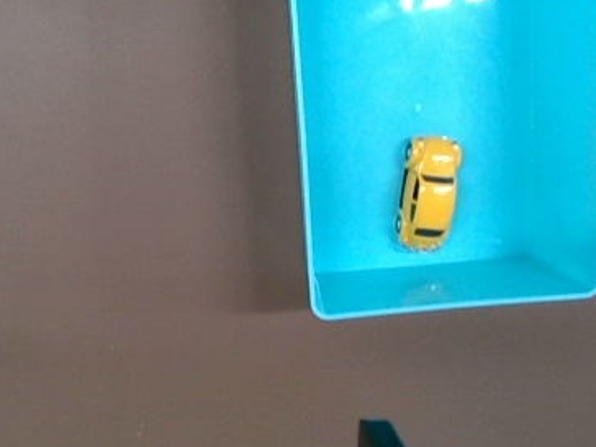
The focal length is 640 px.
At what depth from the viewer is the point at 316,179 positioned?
610 millimetres

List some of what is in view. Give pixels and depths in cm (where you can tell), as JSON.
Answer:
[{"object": "bin", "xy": [303, 120]}, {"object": "car", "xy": [428, 192], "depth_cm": 58.6}]

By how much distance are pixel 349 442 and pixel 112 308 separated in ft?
0.92

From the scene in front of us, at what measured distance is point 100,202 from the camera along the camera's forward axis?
0.59m

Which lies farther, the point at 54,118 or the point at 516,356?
the point at 516,356

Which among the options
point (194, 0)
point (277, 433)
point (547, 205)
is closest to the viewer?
point (194, 0)

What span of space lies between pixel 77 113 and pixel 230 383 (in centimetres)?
30.5

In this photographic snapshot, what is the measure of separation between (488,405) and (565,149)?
0.27 m

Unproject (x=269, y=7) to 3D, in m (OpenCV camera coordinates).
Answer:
(-0.027, -0.197, 0.572)

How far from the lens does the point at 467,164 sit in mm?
624

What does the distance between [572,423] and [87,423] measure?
49.6 centimetres

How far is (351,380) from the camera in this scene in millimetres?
653

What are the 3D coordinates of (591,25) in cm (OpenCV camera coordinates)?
(22.6, -15.4, 51.5)

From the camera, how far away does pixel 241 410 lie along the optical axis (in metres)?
0.65

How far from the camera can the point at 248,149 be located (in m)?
0.59

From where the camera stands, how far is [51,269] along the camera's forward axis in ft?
1.95

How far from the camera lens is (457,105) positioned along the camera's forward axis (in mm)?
612

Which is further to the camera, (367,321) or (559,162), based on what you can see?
(367,321)
